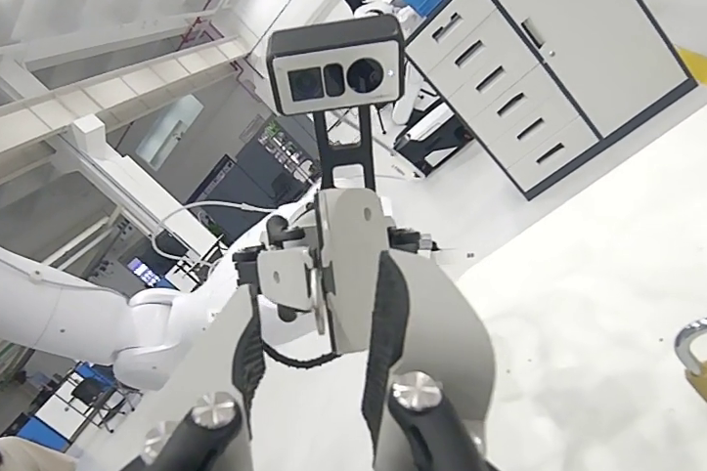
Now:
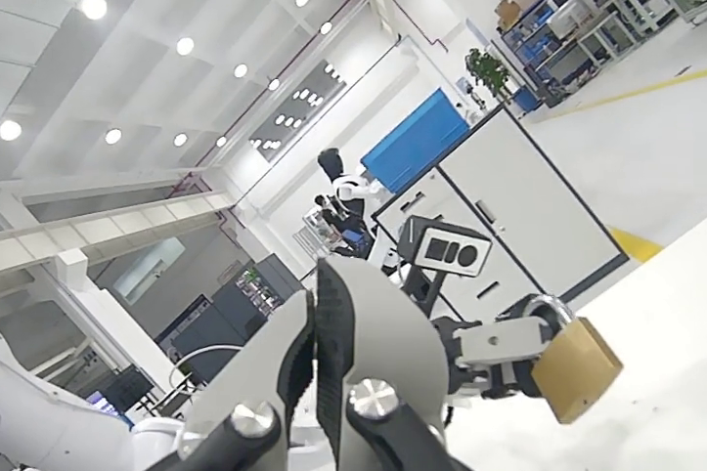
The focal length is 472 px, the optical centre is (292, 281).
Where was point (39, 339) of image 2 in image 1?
[74, 211]
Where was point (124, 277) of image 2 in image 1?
[145, 141]
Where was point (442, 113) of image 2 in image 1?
out of view
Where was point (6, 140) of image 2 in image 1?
out of view
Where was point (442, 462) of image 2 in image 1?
on the gripper
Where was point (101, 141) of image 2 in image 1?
out of view
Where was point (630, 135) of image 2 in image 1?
out of view
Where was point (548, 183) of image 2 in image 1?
out of view
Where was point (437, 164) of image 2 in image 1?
out of view
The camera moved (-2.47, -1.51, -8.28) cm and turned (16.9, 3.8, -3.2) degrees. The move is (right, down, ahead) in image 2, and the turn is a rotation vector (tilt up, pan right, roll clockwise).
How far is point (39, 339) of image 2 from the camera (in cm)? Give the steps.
In image 1: (74, 211)
Lens distortion: small
Corrected for the turn = (74, 211) rotated by (-16.9, -3.8, 3.2) degrees = (36, 338)
Shift in x = 36 - 39 = -3 px, too small to triangulate
Depth by eye ≈ 520.8 cm
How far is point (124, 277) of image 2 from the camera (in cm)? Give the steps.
In image 1: (145, 141)
Lens distortion: small
Corrected for the turn = (145, 141) rotated by (-16.9, -3.8, 3.2) degrees = (121, 274)
Shift in x = 121 - 124 = -3 px, too small to triangulate
Depth by eye ≈ 614.0 cm
